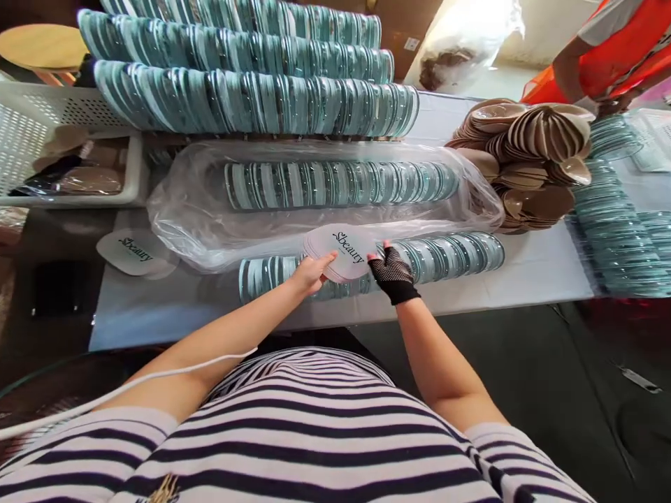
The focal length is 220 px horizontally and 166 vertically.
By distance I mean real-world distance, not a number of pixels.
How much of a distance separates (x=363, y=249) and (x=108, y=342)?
0.581m

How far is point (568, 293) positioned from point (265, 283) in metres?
0.998

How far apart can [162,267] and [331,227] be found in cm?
45.9

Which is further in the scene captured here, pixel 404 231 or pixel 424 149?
pixel 424 149

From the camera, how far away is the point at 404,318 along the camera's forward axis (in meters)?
0.368

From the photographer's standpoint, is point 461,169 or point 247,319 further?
point 461,169

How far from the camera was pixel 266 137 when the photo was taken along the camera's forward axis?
569 mm

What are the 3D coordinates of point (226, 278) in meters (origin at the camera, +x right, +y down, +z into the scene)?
(-0.291, 0.095, 0.616)

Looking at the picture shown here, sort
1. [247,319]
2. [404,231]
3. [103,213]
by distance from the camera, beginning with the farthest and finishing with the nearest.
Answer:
[103,213]
[404,231]
[247,319]

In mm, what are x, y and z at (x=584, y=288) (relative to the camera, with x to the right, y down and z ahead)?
(898, 176, 746)

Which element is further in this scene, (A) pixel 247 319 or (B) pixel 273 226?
(B) pixel 273 226

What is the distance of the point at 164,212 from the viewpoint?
52.1 centimetres

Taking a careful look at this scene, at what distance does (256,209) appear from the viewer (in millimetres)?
620

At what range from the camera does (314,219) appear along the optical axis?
0.652 metres

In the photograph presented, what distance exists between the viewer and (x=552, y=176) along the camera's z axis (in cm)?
66.0

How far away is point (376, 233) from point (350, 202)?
203mm

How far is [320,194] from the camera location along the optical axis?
604 mm

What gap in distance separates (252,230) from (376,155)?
0.472m

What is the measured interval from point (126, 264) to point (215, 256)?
217 millimetres

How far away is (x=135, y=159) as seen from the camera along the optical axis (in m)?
0.526

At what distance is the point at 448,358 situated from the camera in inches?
12.85

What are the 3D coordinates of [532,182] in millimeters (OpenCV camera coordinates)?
(628, -289, 656)

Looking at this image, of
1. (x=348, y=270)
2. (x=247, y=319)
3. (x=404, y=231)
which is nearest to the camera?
(x=247, y=319)
